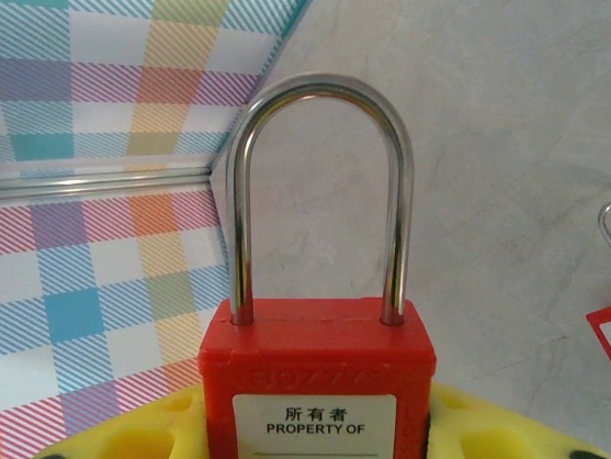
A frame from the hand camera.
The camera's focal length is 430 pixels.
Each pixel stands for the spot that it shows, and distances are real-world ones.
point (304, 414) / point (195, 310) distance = 849 mm.
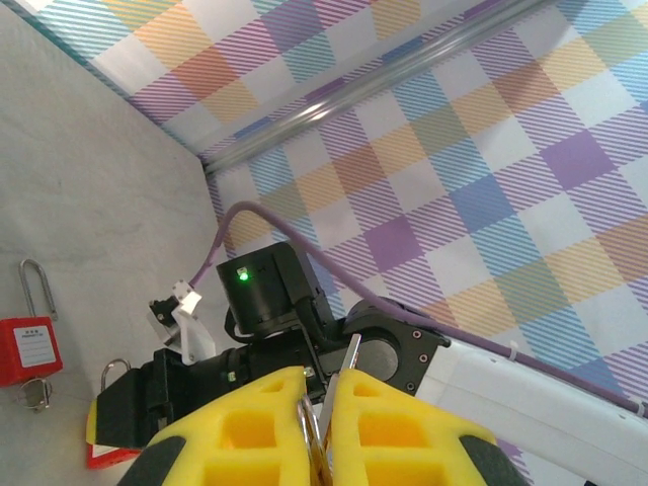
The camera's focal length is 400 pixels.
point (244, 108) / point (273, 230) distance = 255 mm.
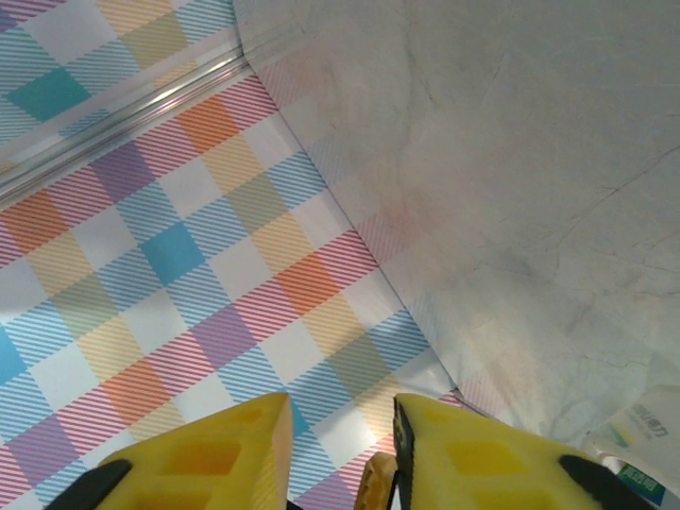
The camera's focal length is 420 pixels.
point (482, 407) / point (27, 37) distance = 790 mm.
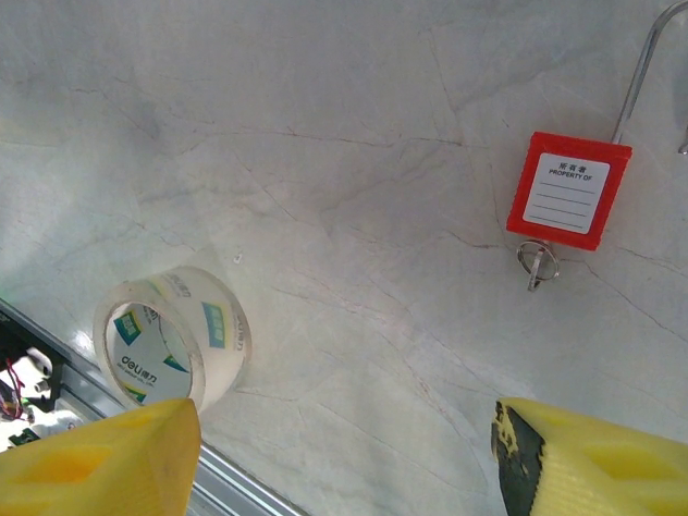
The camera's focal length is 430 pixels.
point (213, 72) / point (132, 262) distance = 162 mm.
